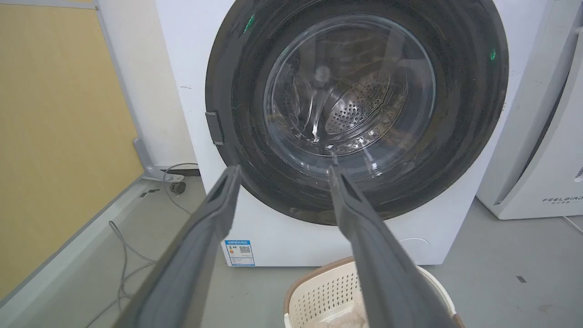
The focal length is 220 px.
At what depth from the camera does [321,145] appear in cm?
48.8

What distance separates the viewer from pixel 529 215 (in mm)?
721

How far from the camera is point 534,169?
621 millimetres

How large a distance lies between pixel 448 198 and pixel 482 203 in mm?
529

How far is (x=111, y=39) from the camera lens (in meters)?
0.84

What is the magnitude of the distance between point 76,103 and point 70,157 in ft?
0.61

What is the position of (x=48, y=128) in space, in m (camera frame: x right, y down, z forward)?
(-0.737, -0.091, 0.651)

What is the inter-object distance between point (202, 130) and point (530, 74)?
895 millimetres

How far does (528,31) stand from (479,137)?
0.583 ft

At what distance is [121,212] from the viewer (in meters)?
0.94

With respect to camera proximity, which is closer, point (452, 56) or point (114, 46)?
point (452, 56)

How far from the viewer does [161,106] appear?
0.97 m

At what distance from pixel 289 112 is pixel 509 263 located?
2.557 feet

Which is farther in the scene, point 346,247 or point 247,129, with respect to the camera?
point 346,247

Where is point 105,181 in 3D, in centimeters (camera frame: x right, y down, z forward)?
(-71.8, 9.5, 85.4)

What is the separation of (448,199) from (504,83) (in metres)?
0.27

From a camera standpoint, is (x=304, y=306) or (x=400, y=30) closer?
(x=400, y=30)

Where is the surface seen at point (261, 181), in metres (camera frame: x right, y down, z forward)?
(-0.055, 0.049, 0.451)

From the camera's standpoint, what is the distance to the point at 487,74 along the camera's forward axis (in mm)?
326

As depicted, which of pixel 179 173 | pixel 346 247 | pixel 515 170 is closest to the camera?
pixel 346 247

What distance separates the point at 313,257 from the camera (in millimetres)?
597

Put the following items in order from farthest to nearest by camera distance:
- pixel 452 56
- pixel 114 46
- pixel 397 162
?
1. pixel 114 46
2. pixel 397 162
3. pixel 452 56

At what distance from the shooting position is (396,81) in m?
0.40
